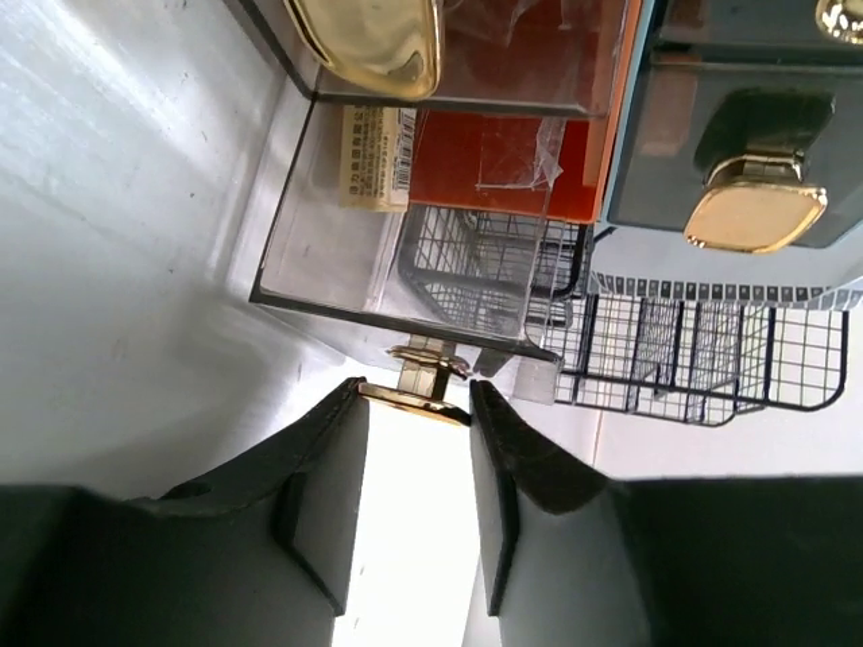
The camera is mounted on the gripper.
Question: Would nudging the camera rightward bring the gold handle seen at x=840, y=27 closer to the middle of the view?
Answer: yes

Question: Suppose the picture were reflected as in a mirror. Where would the gold handle sit relative to the gripper, right or left?
Answer: left

Question: Which way, left or right, would I slide the gripper in a photo edit to move it toward the gold knob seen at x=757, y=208?
Answer: right

Question: To lose sight of the gold knob as quickly as possible by panning, which way should the camera go, right or left?
Answer: left

Question: If I tell someone to run a cable straight from the camera to one object, which needs less cable, the gold knob or the gold handle?
Answer: the gold handle

